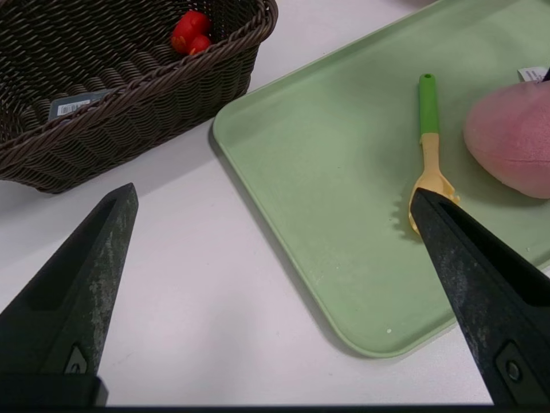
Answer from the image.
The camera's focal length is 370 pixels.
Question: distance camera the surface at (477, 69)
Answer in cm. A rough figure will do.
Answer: approximately 37 centimetres

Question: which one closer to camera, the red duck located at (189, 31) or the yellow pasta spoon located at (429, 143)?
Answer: the yellow pasta spoon

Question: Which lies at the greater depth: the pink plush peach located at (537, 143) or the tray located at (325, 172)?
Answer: the tray

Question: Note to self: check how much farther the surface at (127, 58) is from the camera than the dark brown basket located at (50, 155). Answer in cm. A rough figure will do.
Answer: approximately 13 centimetres

